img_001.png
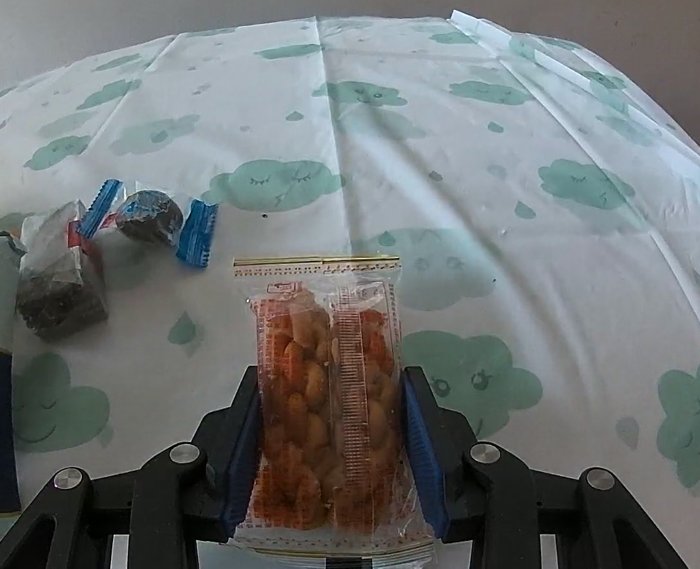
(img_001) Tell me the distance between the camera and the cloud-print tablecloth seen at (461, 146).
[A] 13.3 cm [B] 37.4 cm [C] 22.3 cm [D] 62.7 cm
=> [C]
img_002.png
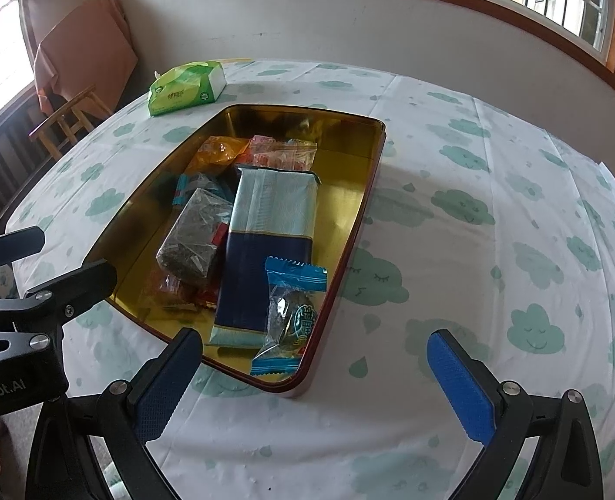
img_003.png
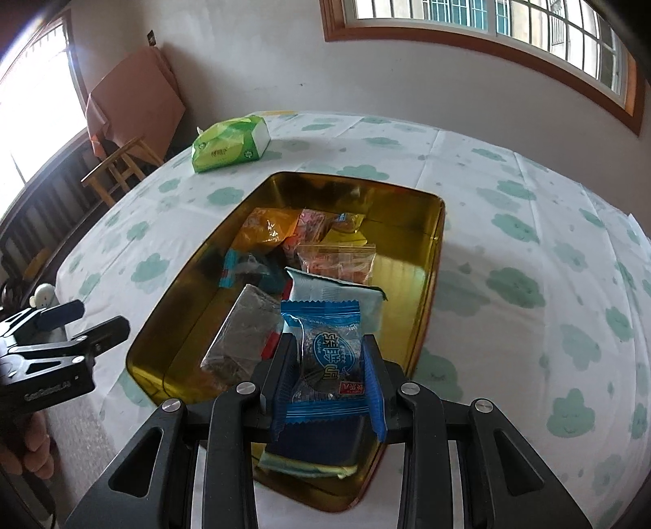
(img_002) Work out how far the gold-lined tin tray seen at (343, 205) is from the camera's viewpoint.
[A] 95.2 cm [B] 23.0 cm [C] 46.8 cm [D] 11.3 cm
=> [B]
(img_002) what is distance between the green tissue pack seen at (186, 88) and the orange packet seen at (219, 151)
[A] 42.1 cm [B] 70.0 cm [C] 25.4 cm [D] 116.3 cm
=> [C]
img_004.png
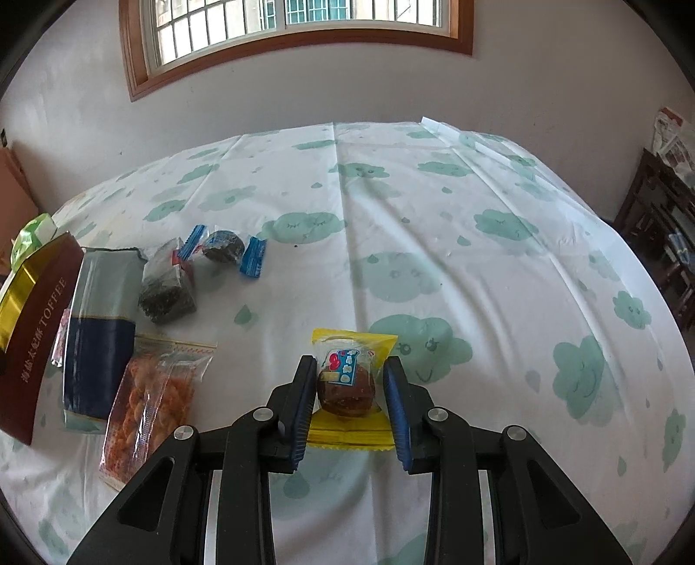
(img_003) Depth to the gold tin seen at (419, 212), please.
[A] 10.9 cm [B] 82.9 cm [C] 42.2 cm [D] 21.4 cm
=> [D]
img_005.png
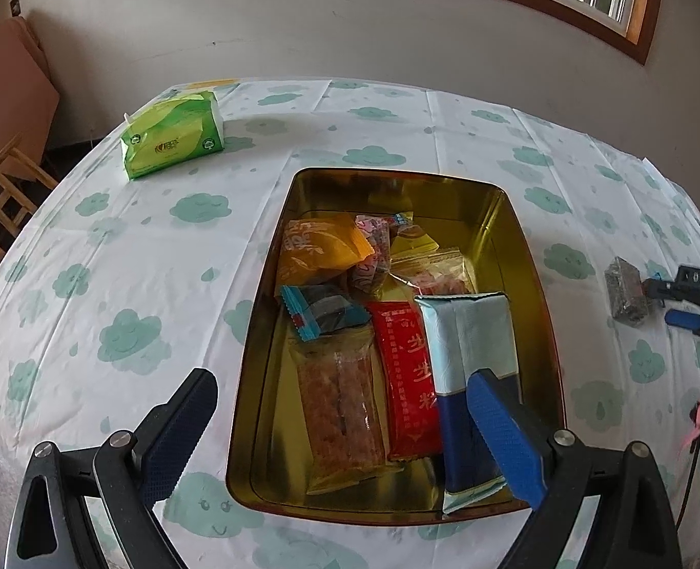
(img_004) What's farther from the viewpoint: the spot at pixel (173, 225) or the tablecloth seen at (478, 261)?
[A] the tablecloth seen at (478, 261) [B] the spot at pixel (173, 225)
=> [B]
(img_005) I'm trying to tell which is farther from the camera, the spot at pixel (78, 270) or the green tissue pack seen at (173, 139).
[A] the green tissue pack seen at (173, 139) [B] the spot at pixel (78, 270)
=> [A]
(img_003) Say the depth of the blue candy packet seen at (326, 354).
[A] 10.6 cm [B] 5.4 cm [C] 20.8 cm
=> [A]
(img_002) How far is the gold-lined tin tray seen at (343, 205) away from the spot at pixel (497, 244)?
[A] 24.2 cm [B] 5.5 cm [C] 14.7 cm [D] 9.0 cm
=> [C]
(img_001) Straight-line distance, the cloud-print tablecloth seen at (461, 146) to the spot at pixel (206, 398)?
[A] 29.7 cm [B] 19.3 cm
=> [B]
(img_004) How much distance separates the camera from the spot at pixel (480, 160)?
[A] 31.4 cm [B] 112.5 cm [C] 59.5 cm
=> [A]
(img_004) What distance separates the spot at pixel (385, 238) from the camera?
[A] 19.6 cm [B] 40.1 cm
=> [A]
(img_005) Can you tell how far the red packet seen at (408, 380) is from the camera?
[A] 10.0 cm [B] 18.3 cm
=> [B]
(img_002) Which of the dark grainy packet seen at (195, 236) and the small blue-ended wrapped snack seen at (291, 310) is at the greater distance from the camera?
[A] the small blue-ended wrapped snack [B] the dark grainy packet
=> [B]
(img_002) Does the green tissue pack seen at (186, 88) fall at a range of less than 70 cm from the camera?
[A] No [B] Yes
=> [B]
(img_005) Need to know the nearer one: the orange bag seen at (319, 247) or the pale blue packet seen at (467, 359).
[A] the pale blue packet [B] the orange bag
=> [A]
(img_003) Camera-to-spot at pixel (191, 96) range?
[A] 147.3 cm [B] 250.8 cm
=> [A]
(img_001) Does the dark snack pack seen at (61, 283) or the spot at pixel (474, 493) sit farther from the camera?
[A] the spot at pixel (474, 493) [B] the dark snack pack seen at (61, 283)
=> [B]
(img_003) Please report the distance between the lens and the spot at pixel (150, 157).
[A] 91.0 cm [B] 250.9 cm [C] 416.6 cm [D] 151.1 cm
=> [A]
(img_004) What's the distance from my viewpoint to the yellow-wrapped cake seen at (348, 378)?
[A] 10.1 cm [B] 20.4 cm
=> [A]
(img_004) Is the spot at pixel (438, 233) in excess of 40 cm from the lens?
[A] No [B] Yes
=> [A]
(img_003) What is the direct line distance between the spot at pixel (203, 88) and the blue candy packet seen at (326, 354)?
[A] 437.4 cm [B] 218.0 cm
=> [B]
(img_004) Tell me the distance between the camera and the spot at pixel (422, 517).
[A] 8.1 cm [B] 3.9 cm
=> [A]
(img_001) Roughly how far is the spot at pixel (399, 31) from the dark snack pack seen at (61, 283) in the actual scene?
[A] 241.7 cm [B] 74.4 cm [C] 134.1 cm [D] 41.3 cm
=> [D]
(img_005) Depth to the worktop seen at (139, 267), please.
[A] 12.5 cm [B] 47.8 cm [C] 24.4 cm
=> [C]
